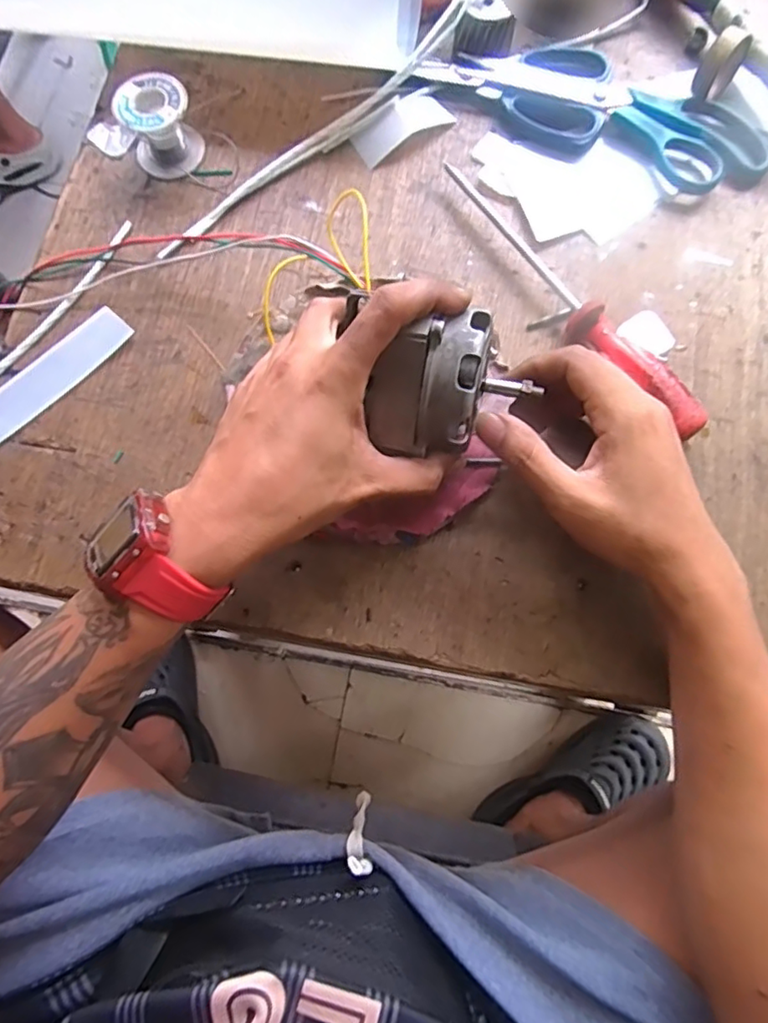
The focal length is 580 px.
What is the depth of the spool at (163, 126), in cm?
41.3
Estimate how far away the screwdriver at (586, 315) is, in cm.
38.7
